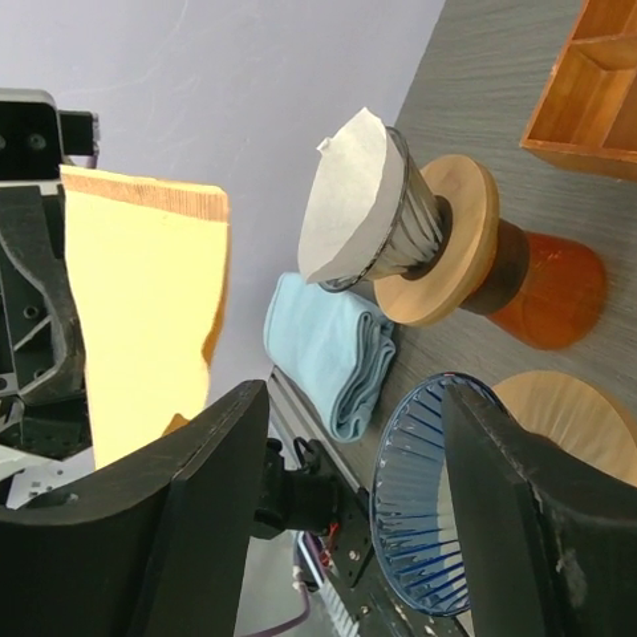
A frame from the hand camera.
Is the arm lined up on the pale paper filter seen at column 356, row 186, give or take 50 millimeters? Write 1 for yes and 0 for no. Answer: 0
